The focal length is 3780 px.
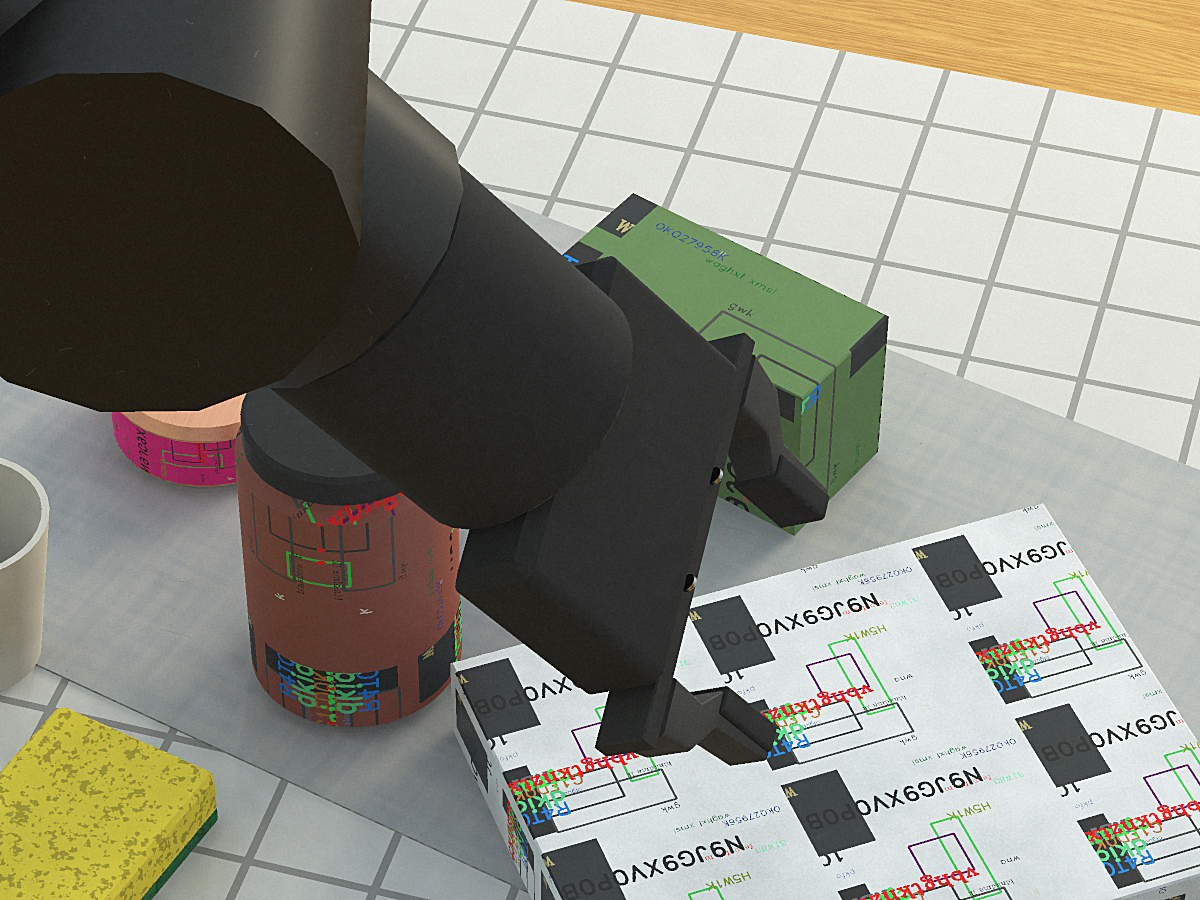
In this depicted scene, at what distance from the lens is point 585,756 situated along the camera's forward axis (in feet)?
4.768

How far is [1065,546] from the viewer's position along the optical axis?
5.040 ft

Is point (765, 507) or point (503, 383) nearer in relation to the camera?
point (503, 383)

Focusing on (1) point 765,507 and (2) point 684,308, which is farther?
(2) point 684,308

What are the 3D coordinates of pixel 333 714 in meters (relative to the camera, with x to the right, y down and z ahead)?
(-0.106, 0.105, 1.505)

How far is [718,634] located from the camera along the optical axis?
1.500 m

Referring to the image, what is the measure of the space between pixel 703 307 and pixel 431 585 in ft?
0.617

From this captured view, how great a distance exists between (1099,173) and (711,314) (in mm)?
279

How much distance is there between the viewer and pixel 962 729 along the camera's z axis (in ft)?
4.805

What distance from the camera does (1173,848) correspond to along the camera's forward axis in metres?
1.422

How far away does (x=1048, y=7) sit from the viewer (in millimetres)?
2954

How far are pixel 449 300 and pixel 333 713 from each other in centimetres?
60.2

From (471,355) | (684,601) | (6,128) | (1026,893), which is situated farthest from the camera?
(1026,893)

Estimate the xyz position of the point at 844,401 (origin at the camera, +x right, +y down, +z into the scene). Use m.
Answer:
(0.102, -0.020, 1.577)

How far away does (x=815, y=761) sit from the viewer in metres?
1.452

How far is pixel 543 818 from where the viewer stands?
1.431 meters

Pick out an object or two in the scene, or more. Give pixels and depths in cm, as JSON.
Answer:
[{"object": "jar", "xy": [339, 576], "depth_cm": 144.9}]

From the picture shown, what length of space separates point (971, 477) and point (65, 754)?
0.411 metres
